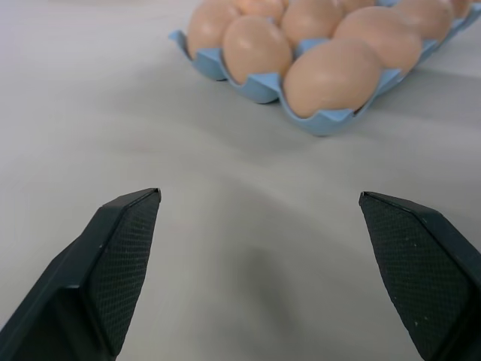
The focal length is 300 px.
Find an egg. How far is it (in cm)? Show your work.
Pixel: (336, 77)
Endpoints: (283, 84), (382, 69)
Apparent size = sqrt((382 - 283)^2 + (84 - 69)^2) = 100 px
Actual size: about 5.2 cm
Depth = focal length * actual size / apparent size = 300 * 5.2 / 100 = 15.6 cm
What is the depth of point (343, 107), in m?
0.15
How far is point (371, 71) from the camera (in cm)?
14.9
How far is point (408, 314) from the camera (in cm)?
7.4
